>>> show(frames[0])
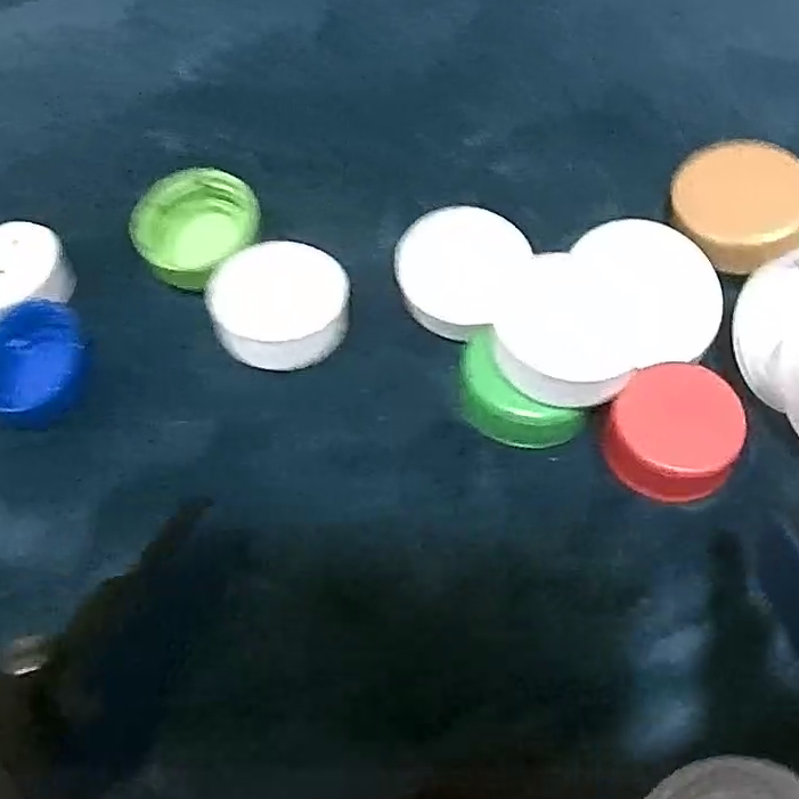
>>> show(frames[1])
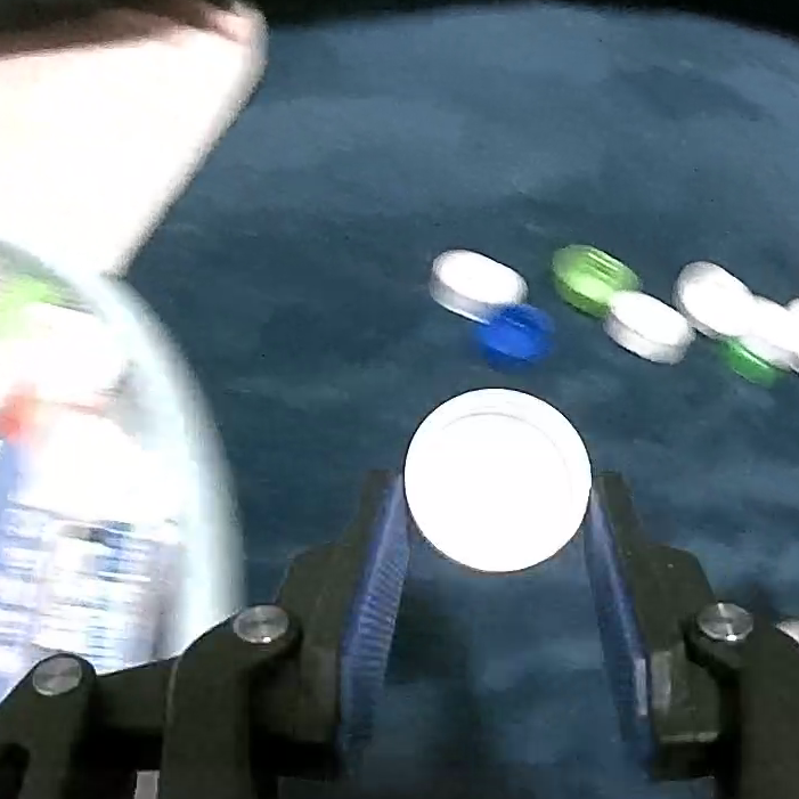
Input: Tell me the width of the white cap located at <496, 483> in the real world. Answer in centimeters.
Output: Roughly 3.3 centimeters
